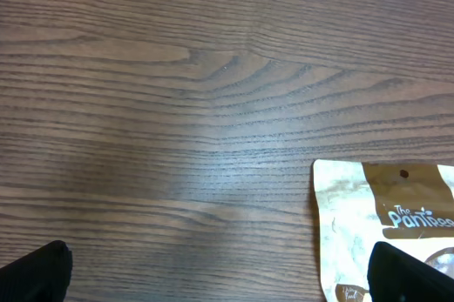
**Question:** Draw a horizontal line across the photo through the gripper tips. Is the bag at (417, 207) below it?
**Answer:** No.

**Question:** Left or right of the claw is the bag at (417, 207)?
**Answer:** Right.

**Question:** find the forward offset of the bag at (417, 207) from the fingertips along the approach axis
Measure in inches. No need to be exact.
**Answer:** Around 5 inches.

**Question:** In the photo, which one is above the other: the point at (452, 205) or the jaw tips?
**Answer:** The point at (452, 205).

